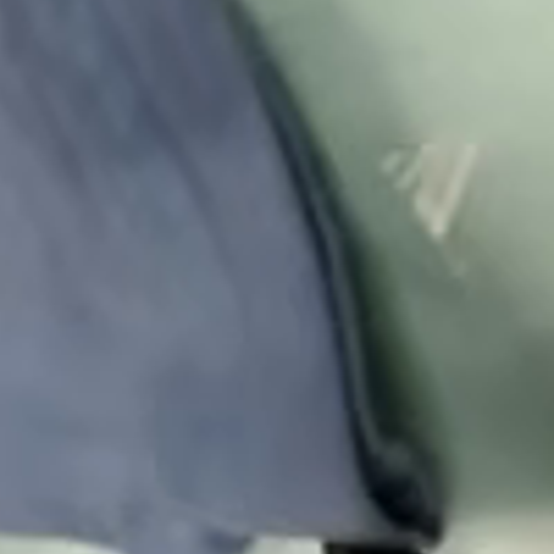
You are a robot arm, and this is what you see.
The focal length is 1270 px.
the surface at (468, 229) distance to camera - 145 mm.
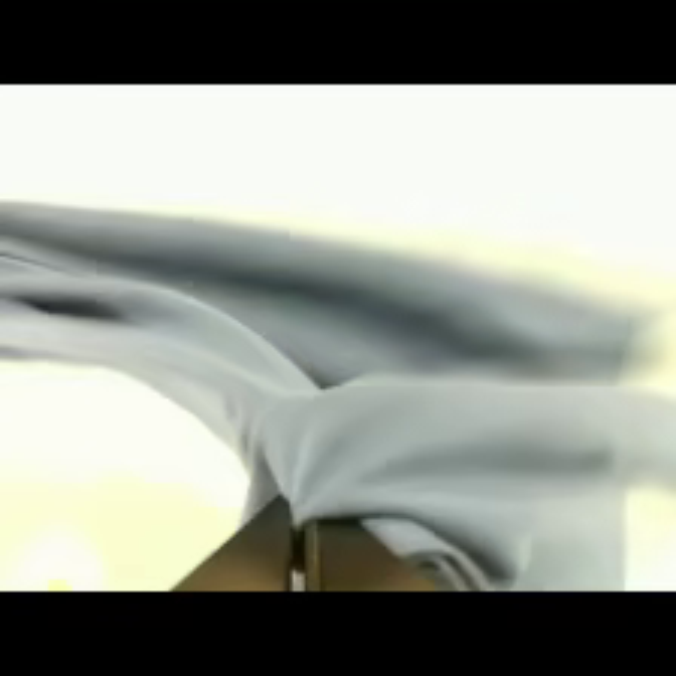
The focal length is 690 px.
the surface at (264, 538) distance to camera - 157 mm.
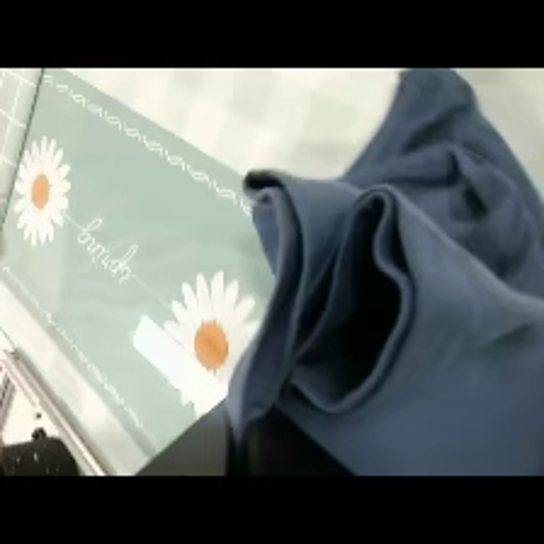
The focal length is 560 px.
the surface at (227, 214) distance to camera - 456 mm.
